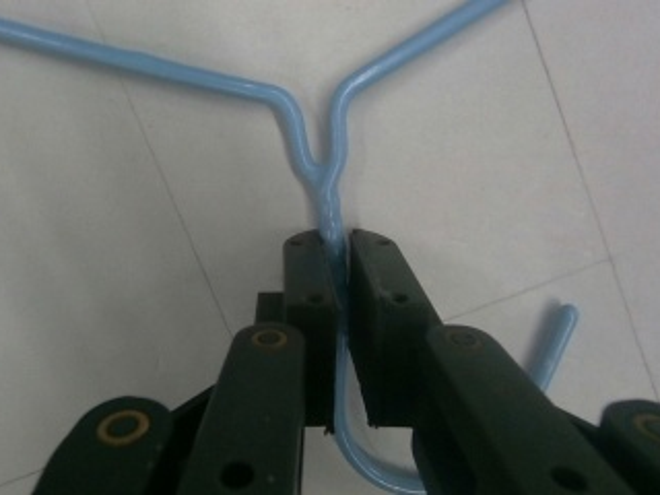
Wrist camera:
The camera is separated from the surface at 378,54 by 10.4 cm.
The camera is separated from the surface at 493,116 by 10.7 cm.
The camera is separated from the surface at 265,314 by 8.3 cm.
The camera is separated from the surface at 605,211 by 11.2 cm.
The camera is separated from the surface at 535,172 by 11.0 cm.
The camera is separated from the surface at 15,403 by 11.1 cm.
